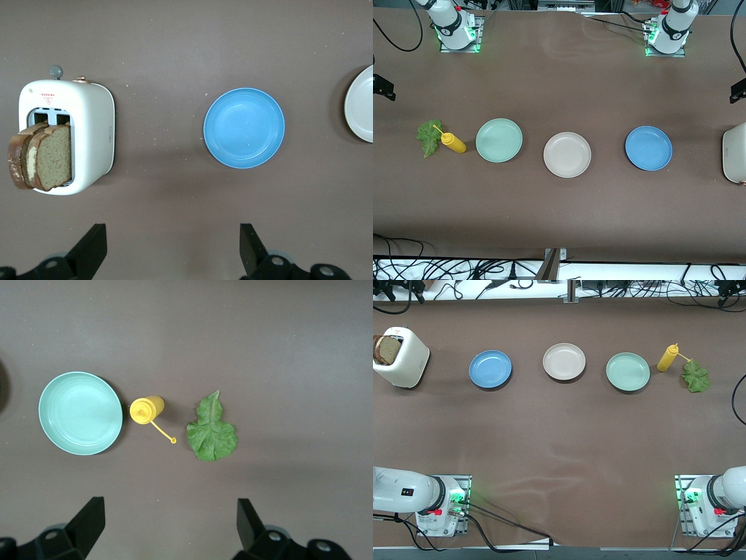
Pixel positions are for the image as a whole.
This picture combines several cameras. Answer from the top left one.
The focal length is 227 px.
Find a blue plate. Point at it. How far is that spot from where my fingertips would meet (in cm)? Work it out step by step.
Where the fingertips would meet: pixel (174, 227), depth: about 16.4 cm
Blue plate: pixel (243, 128), depth: about 56.7 cm
Ahead = object depth - fingertip depth = 56.7 - 16.4 = 40.3 cm
Right of the fingertips: about 15.0 cm
Down from the fingertips: about -9.9 cm
Straight-line distance = sqrt(ahead^2 + right^2 + down^2) = sqrt(40.3^2 + 15.0^2 + (-9.9)^2) = 44.1 cm
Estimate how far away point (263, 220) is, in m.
0.620
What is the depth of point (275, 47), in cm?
54.1
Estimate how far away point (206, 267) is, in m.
0.648
